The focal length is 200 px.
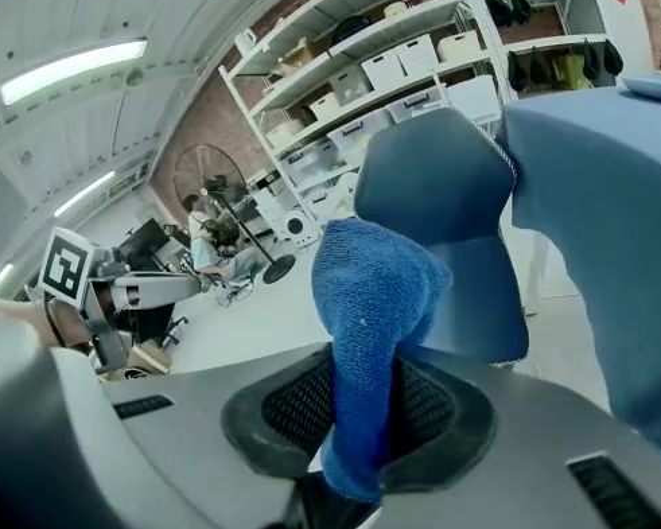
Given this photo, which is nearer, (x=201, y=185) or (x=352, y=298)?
(x=352, y=298)

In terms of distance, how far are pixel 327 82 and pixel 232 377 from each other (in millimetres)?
2506

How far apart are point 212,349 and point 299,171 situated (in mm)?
1889

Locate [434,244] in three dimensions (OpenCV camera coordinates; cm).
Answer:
(34.3, -6.3, 61.7)

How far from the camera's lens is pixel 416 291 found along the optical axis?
93mm

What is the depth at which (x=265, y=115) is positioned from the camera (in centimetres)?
178.7

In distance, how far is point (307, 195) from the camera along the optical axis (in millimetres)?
2028

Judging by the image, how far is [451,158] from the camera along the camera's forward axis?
17.27 inches

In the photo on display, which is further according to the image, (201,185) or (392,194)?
(201,185)

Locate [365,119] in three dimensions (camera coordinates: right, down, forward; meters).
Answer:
(0.221, -1.013, 1.193)

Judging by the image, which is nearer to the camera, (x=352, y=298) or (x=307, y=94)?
(x=352, y=298)

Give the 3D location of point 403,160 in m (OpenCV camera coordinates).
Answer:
(0.205, -0.299, 0.514)

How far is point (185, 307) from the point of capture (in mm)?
3113

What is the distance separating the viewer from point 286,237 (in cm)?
266.3

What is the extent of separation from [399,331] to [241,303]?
7.522 ft

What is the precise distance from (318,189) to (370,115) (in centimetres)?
93.8

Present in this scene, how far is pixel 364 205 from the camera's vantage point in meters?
0.61

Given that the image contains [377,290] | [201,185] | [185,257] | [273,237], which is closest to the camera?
[377,290]

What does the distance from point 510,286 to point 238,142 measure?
11.014 ft

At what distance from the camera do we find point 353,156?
1484mm

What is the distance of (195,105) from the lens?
7.802 feet

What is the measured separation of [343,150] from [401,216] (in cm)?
114.7

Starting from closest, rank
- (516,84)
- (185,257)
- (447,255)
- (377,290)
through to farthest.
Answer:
1. (377,290)
2. (447,255)
3. (516,84)
4. (185,257)
